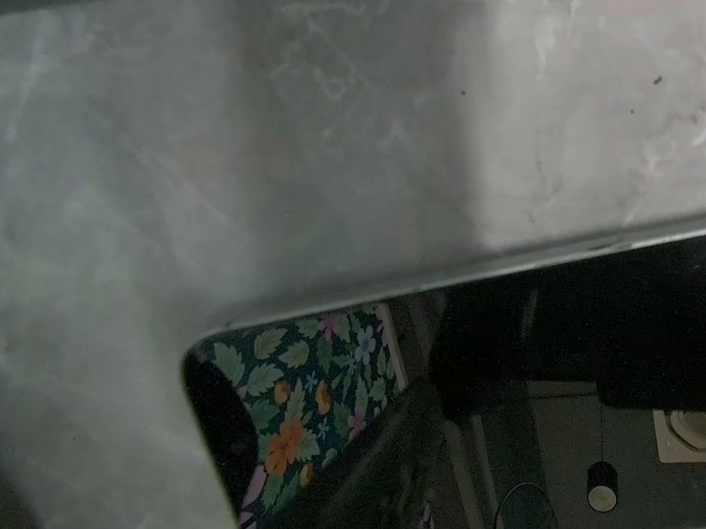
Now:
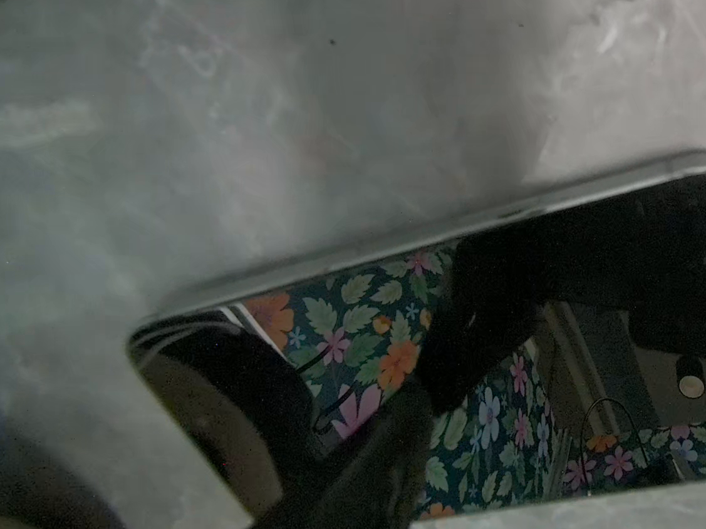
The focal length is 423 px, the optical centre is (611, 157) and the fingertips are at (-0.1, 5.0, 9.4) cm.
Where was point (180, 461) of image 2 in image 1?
[156, 483]
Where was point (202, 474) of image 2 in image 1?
[174, 499]
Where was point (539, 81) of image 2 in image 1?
[637, 158]
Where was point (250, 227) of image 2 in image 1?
[327, 244]
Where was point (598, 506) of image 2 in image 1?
out of view
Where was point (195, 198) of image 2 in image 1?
[282, 207]
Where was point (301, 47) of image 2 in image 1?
[432, 92]
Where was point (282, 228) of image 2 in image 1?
[359, 250]
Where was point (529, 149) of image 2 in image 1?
[615, 214]
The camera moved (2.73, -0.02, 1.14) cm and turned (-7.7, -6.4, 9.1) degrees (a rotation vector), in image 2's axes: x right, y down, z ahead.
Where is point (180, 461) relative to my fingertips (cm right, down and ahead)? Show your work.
Match in image 1: (156, 483)
Lens distortion: small
Corrected for the turn = (156, 483) rotated by (7.7, 6.4, -9.1) degrees = (322, 427)
Parallax in x = 322 - 180 = 142 px
Pixels from centre = 322 - 611 = -289 px
Depth = (focal length × move right - pixels from centre × move ahead) / parallax = (423 × 2.73 - (-289) × 1.14) / 142 = (1154.79 - (-329.46)) / 142 = 1484.25 / 142 = 10.5 cm
Right of the camera ≈ -10.8 cm
Down from the camera ≈ 7.1 cm
Offset = (right, down, depth) - fingertips = (-10.8, 7.1, 10.5) - (-0.1, 5.0, 9.4) = (-10.7, 2.1, 1.1) cm
Between the fingers? no
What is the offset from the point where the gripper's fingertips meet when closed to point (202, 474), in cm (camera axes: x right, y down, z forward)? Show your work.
Match in image 1: (174, 499)
Lens distortion: small
Corrected for the turn = (174, 499) rotated by (7.7, 6.4, -9.1) degrees = (338, 438)
Parallax in x = 338 - 202 = 136 px
Pixels from centre = 338 - 611 = -273 px
Depth = (focal length × move right - pixels from centre × move ahead) / parallax = (423 × 2.73 - (-273) × 1.14) / 136 = (1154.79 - (-311.22)) / 136 = 1466.01 / 136 = 10.8 cm
Right of the camera ≈ -10.6 cm
Down from the camera ≈ 7.6 cm
Offset = (right, down, depth) - fingertips = (-10.6, 7.6, 10.8) - (-0.1, 5.0, 9.4) = (-10.5, 2.6, 1.4) cm
Between the fingers? no
